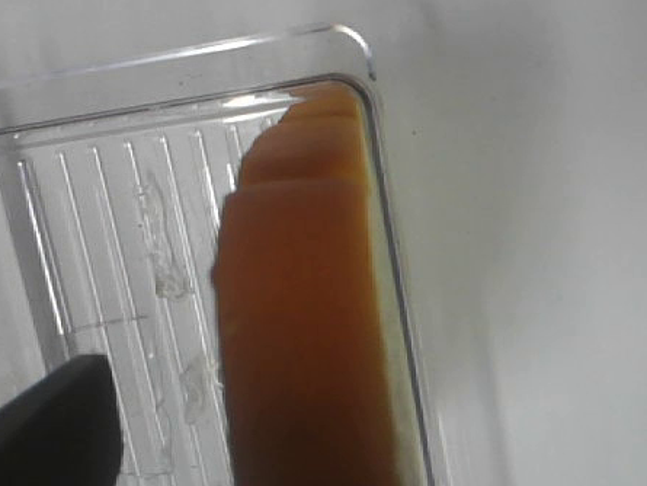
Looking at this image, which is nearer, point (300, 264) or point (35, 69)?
point (300, 264)

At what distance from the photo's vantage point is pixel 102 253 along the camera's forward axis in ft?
0.782

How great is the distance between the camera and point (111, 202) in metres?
0.234

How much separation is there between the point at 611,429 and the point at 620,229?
63mm

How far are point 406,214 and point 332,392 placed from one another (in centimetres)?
13.9

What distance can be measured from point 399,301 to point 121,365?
94 mm

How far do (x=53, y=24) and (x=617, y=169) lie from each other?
0.172 m

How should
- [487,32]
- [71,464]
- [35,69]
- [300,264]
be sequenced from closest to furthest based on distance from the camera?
1. [300,264]
2. [71,464]
3. [487,32]
4. [35,69]

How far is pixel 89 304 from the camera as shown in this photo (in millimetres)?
243

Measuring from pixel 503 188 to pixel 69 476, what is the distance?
5.69 inches

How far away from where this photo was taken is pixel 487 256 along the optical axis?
21.6cm

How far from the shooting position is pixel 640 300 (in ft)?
0.693

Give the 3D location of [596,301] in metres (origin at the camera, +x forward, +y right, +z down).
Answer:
(0.214, 0.082, 0.018)

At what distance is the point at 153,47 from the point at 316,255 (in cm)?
15.3

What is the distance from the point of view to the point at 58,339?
24.7 centimetres

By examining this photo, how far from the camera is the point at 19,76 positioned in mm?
229

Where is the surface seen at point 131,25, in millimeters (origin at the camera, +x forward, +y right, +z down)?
(219, -57, -65)

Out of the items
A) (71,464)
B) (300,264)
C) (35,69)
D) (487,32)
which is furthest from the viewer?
(35,69)

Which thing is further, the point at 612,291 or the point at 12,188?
the point at 12,188

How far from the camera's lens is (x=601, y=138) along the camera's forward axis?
20.3cm

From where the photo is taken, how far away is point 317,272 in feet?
0.283

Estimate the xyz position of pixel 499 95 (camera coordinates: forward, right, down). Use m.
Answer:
(0.205, 0.051, -0.043)

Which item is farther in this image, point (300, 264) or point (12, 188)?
point (12, 188)
